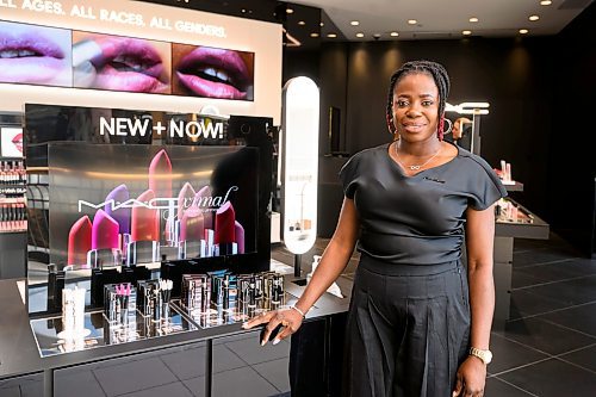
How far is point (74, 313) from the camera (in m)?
1.729
